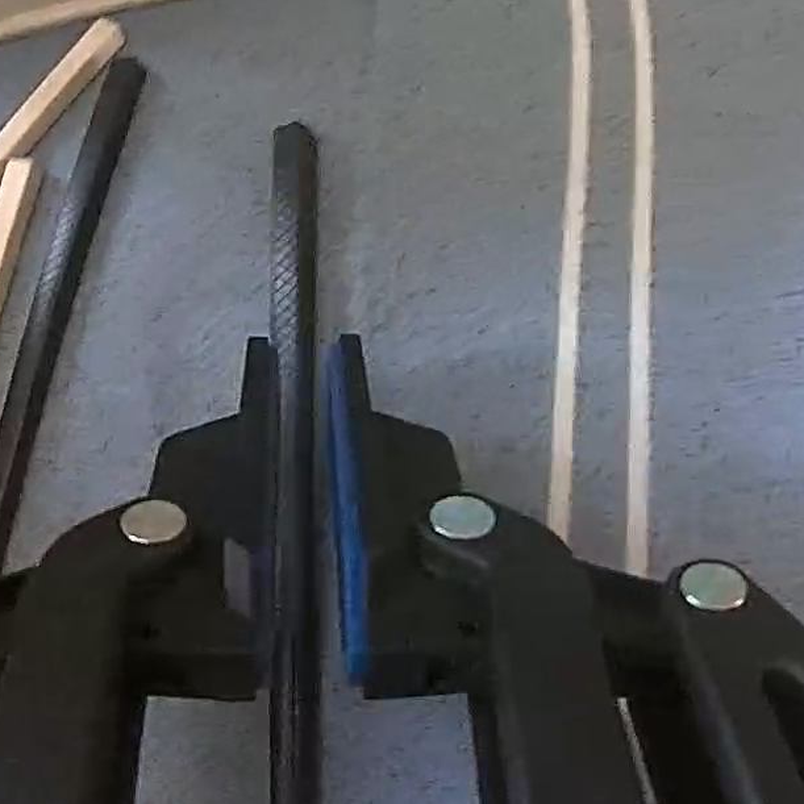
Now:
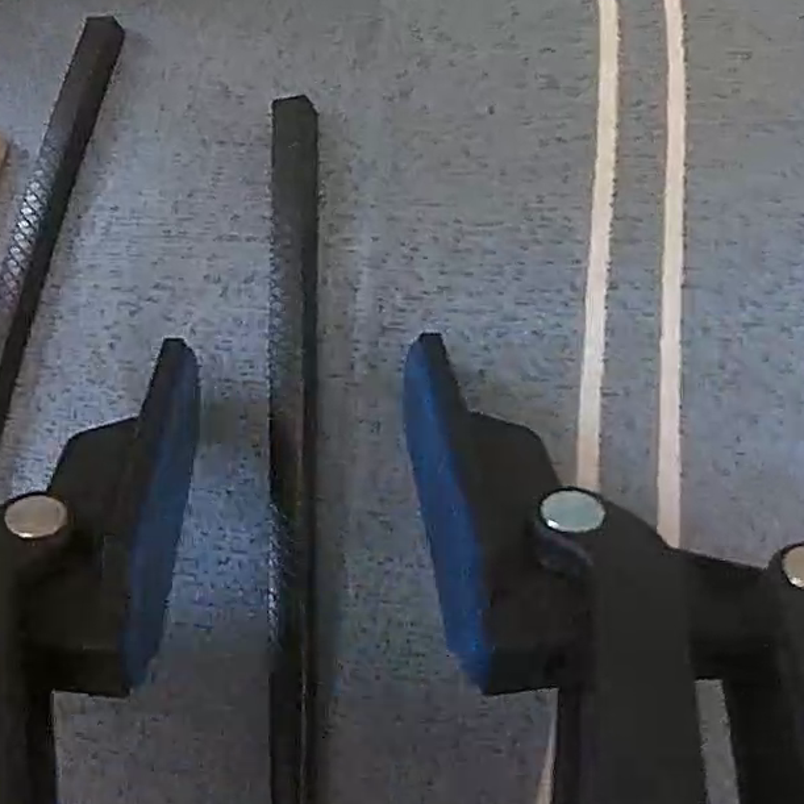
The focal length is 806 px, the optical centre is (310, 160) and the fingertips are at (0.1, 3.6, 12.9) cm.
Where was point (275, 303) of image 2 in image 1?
[277, 309]
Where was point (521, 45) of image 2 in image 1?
[506, 69]
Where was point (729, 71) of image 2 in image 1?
[702, 85]
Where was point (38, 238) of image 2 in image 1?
[71, 255]
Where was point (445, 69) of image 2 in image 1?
[435, 93]
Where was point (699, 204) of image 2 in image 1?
[667, 209]
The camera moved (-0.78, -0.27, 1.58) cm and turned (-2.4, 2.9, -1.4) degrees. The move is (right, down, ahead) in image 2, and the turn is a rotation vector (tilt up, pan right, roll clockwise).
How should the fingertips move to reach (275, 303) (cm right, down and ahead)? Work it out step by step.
Same point in image 1: (277, 309)
Lens distortion: small
With the camera's turn undone = (277, 309) rotated by (2.4, -2.9, 1.4) degrees = (233, 273)
Shift in x = 233 - 275 = -42 px
Pixels from centre = 233 - 310 = -77 px
Depth = (focal length * move right - pixels from centre * move ahead) / shift = (806 * (-0.78) - (-77) * 1.58) / (-42) = (-628.68 - (-121.66)) / (-42) = -507.02 / (-42) = 12.1 cm
Right of the camera = (x - centre x) * depth / focal length = (275 - 310) * 12.1 / 806 = -0.5 cm
Down from the camera = (y - centre y) * depth / focal length = (303 - 160) * 12.1 / 806 = 2.1 cm
From the fingertips = (right, down, depth) - fingertips = (-0.5, 2.1, 12.1) - (0.1, 3.6, 12.9) = (-0.6, -1.5, -0.8) cm
Between the fingers? maybe
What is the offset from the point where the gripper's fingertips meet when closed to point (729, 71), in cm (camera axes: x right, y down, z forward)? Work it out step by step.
Same point in image 1: (702, 85)
Lens distortion: too large to triangulate
Depth ≈ 13.4 cm
Right of the camera ≈ 7.8 cm
Down from the camera ≈ -1.6 cm
From the fingertips = (right, down, depth) - fingertips = (7.8, -1.6, 13.4) - (0.1, 3.6, 12.9) = (7.7, -5.2, 0.5) cm
Between the fingers? no
